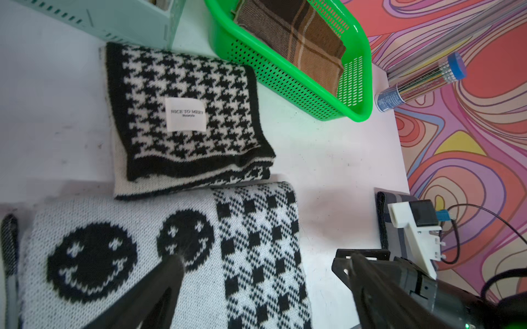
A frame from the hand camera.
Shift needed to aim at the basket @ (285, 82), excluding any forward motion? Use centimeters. right: 4.0 / up: 5.7
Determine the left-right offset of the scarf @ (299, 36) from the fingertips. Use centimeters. right: 7.9
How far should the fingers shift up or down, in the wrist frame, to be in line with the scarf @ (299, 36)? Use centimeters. up: 13.5
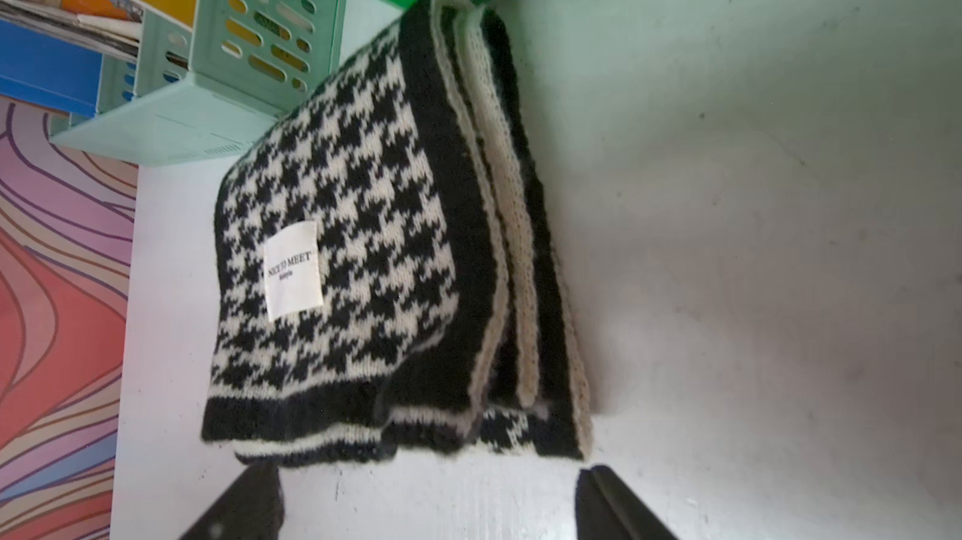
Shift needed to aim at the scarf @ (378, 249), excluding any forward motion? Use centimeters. left: 2.8 / up: 1.2
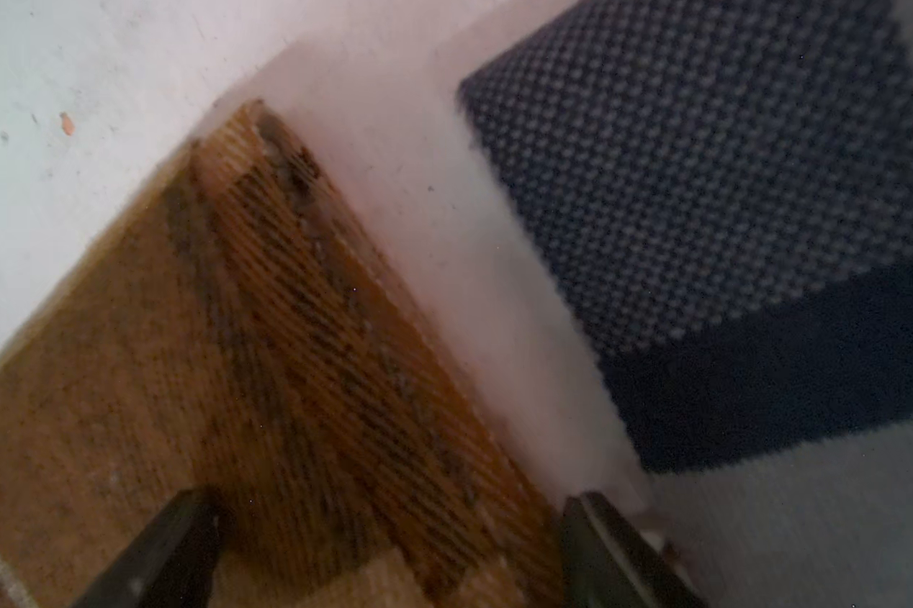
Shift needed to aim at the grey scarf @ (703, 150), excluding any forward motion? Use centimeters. right: 4.6 / up: 6.7
